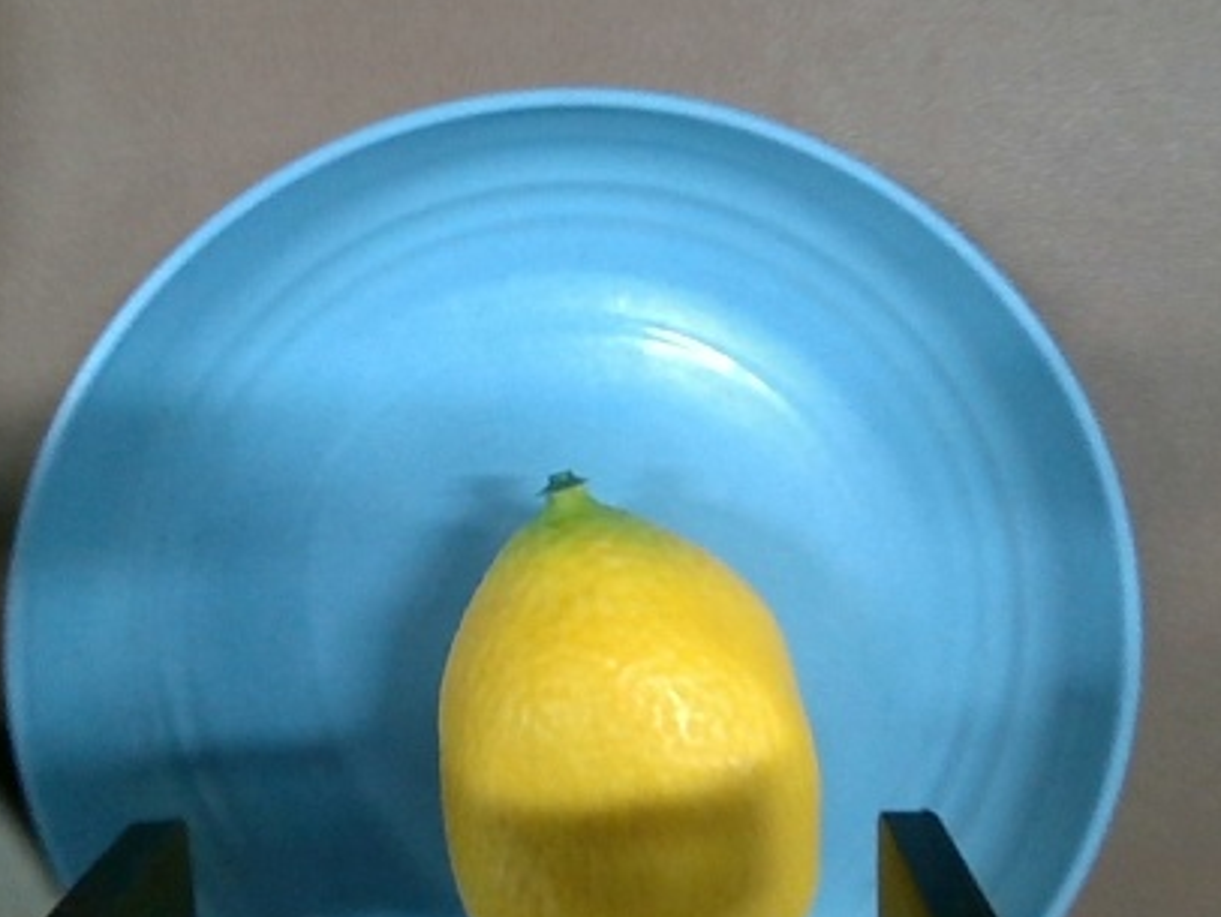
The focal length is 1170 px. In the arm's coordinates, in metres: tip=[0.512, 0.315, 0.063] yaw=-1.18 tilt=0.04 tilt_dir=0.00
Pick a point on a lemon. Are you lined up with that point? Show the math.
Lemon: pixel (630, 777)
Where the gripper would land: (539, 816)
Error right in the image ≈ 0.013 m
Error up in the image ≈ 0.005 m
Image right, in the arm's axes = (cos(yaw), sin(yaw)) = (cos(-1.18), sin(-1.18)) = (0.381, -0.925)
Image up, in the arm's axes = (-sin(yaw), cos(yaw)) = (0.925, 0.381)
Move = error right × image right + error up × image up = 0.013 × (0.381, -0.925) + 0.005 × (0.925, 0.381) = (0.010, -0.010) m
New position = tip + move = (0.512, 0.315) + (0.010, -0.010) = (0.522, 0.305) m
Length of the move = √(0.010² + (-0.010)²) = 0.014 m
Lined up (within 0.02 m)? 0.014 < 0.02, so yes
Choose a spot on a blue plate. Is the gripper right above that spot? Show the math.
Blue plate: pixel (672, 299)
Where the gripper would land: (539, 816)
Error right in the image ≈ 0.024 m
Error up in the image ≈ 0.074 m
Image right, in the arm's axes = (cos(yaw), sin(yaw)) = (cos(-1.18), sin(-1.18)) = (0.381, -0.925)
Image up, in the arm's axes = (-sin(yaw), cos(yaw)) = (0.925, 0.381)
Move = error right × image right + error up × image up = 0.024 × (0.381, -0.925) + 0.074 × (0.925, 0.381) = (0.078, 0.006) m
New position = tip + move = (0.512, 0.315) + (0.078, 0.006) = (0.590, 0.321) m
Length of the move = √(0.078² + 0.006²) = 0.078 m
Lined up (within 0.02 m)? 0.078 ≥ 0.02, so no
